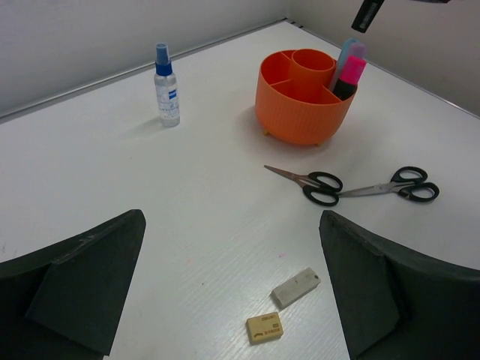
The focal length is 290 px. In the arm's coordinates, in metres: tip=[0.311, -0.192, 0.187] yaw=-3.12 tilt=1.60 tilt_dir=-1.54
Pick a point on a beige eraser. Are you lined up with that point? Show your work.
Beige eraser: at (264, 326)
Spot straight below the gripper: (222, 325)
Gap right in the image ≈ 0.042 m
Gap up in the image ≈ -0.003 m
Image right, in the arm's axes = (cos(yaw), sin(yaw)) = (cos(-3.12), sin(-3.12)) = (-1.000, -0.022)
Image up, in the arm's axes = (-sin(yaw), cos(yaw)) = (0.022, -1.000)
Move = gap right × image right + gap up × image up = 0.042 × (-1.000, -0.022) + (-0.003) × (0.022, -1.000) = (-0.042, 0.002) m
Goal = tip + move = (0.311, -0.192) + (-0.042, 0.002) = (0.269, -0.190) m
Length of the move = √((-0.042)² + 0.002²) = 0.042 m
Lined up (within 0.02 m)? 0.042 ≥ 0.02, so no
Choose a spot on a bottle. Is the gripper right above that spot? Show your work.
Bottle: at (166, 79)
Spot straight below the gripper: (222, 325)
Gap right in the image ≈ -0.095 m
Gap up in the image ≈ 0.293 m
Image right, in the arm's axes = (cos(yaw), sin(yaw)) = (cos(-3.12), sin(-3.12)) = (-1.000, -0.022)
Image up, in the arm's axes = (-sin(yaw), cos(yaw)) = (0.022, -1.000)
Move = gap right × image right + gap up × image up = -0.095 × (-1.000, -0.022) + 0.293 × (0.022, -1.000) = (0.101, -0.291) m
Goal = tip + move = (0.311, -0.192) + (0.101, -0.291) = (0.412, -0.483) m
Length of the move = √(0.101² + (-0.291)²) = 0.308 m
Lined up (within 0.02 m)? 0.308 ≥ 0.02, so no
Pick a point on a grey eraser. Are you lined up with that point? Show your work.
Grey eraser: at (297, 286)
Spot straight below the gripper: (222, 325)
Gap right in the image ≈ 0.080 m
Gap up in the image ≈ 0.038 m
Image right, in the arm's axes = (cos(yaw), sin(yaw)) = (cos(-3.12), sin(-3.12)) = (-1.000, -0.022)
Image up, in the arm's axes = (-sin(yaw), cos(yaw)) = (0.022, -1.000)
Move = gap right × image right + gap up × image up = 0.080 × (-1.000, -0.022) + 0.038 × (0.022, -1.000) = (-0.079, -0.040) m
Goal = tip + move = (0.311, -0.192) + (-0.079, -0.040) = (0.232, -0.232) m
Length of the move = √((-0.079)² + (-0.040)²) = 0.089 m
Lined up (within 0.02 m)? 0.089 ≥ 0.02, so no
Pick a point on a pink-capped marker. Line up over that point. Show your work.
Pink-capped marker: at (346, 86)
Spot straight below the gripper: (222, 325)
Gap right in the image ≈ 0.155 m
Gap up in the image ≈ 0.280 m
Image right, in the arm's axes = (cos(yaw), sin(yaw)) = (cos(-3.12), sin(-3.12)) = (-1.000, -0.022)
Image up, in the arm's axes = (-sin(yaw), cos(yaw)) = (0.022, -1.000)
Move = gap right × image right + gap up × image up = 0.155 × (-1.000, -0.022) + 0.280 × (0.022, -1.000) = (-0.149, -0.283) m
Goal = tip + move = (0.311, -0.192) + (-0.149, -0.283) = (0.162, -0.475) m
Length of the move = √((-0.149)² + (-0.283)²) = 0.320 m
Lined up before the move (within 0.02 m)? 0.320 ≥ 0.02, so no
